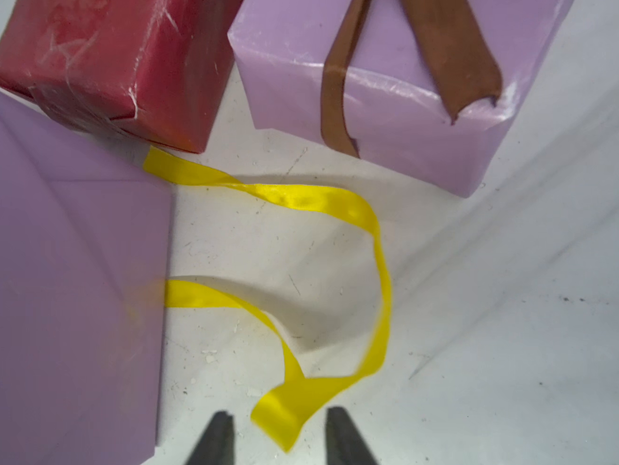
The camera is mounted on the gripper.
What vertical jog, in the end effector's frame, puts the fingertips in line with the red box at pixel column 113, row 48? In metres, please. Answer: Go 0.10 meters up.
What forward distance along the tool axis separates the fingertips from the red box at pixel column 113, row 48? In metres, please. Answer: About 0.14 meters along the axis.
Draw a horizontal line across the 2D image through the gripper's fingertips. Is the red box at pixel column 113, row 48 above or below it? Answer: In the 2D image, the red box at pixel column 113, row 48 is above the gripper's fingertips.
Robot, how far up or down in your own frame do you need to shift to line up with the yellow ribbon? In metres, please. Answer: Just 0.02 meters up.
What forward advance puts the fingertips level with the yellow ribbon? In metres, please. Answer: About 0.13 meters.
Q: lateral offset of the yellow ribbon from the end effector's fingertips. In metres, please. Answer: From here, 0.04 meters right.
